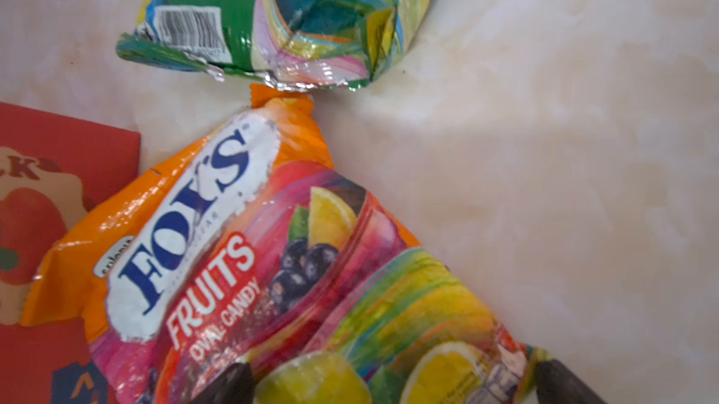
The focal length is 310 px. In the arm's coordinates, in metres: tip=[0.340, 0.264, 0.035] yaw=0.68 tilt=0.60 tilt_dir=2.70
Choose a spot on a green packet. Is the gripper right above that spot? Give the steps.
Green packet: pixel (289, 7)
Where the gripper would land: (389, 380)
Error right in the image ~ -0.033 m
Error up in the image ~ 0.114 m
Image right, in the arm's axes = (cos(yaw), sin(yaw)) = (cos(0.68), sin(0.68)) = (0.778, 0.629)
Image up, in the arm's axes = (-sin(yaw), cos(yaw)) = (-0.629, 0.778)
Move = error right * image right + error up * image up = -0.033 * (0.778, 0.629) + 0.114 * (-0.629, 0.778) = (-0.097, 0.068) m
Goal = tip + move = (0.340, 0.264) + (-0.097, 0.068) = (0.243, 0.332) m
Length of the move = sqrt((-0.097)**2 + 0.068**2) = 0.118 m
Lined up (within 0.02 m)? 0.118 >= 0.02, so no
